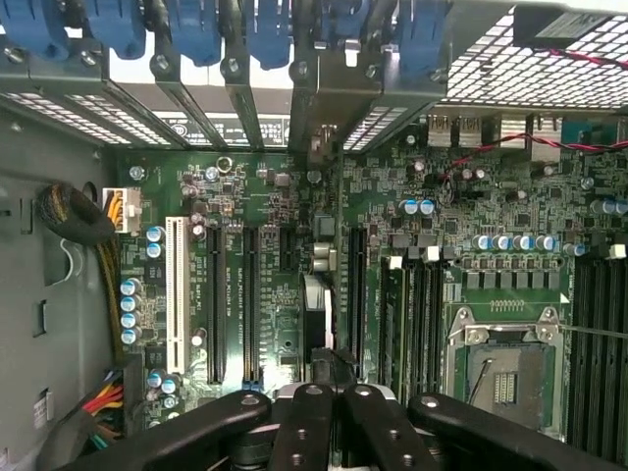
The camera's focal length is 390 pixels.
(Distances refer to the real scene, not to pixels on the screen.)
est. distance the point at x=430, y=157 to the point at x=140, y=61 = 17 cm
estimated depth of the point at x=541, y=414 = 24 cm
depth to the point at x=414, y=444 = 8 cm
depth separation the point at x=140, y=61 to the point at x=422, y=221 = 12 cm
